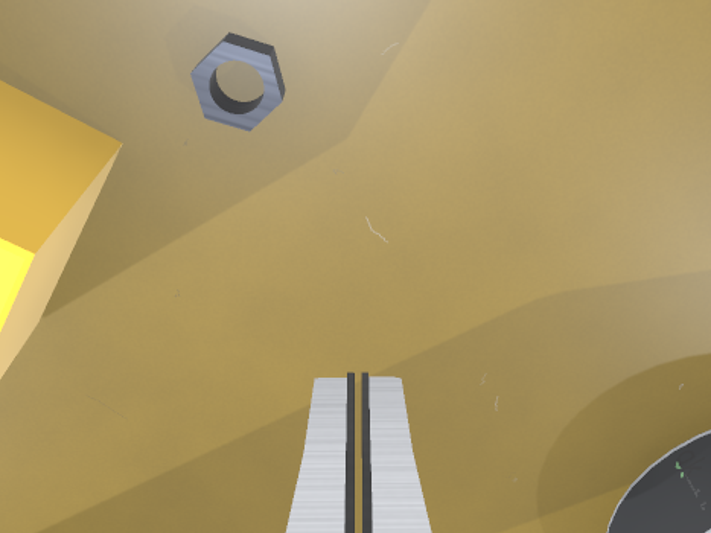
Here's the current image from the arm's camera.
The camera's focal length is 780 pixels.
> Point (156,471) is further than the nut seen at (227,105) by how much?
Options: 8.8 cm | 3.3 cm | 5.4 cm
5.4 cm
> How far away does point (268,440) sit from the point where this was shot?
Options: 40.5 cm | 20.7 cm
20.7 cm
> Determine the distance from point (268,440) to the nut seen at (227,105).
Options: 9.3 cm | 14.9 cm
9.3 cm
> What depth would a depth sensor at the camera report for point (580,351)?
Options: 19.2 cm | 10.6 cm | 5.8 cm | 3.2 cm
19.2 cm
> Is point (90,217) or is point (602,521) the farther one from the camera?
Options: point (602,521) | point (90,217)
point (602,521)
> Compute the depth of point (603,503) in camera coordinates.
Options: 9.9 cm | 4.5 cm | 21.7 cm
21.7 cm
> Looking at this photo, what's the depth of point (474,468)?
Options: 5.9 cm | 21.1 cm | 9.0 cm | 13.8 cm
21.1 cm
> I want to know how far point (580,351) is from point (603,503).
Options: 9.1 cm | 5.3 cm
5.3 cm
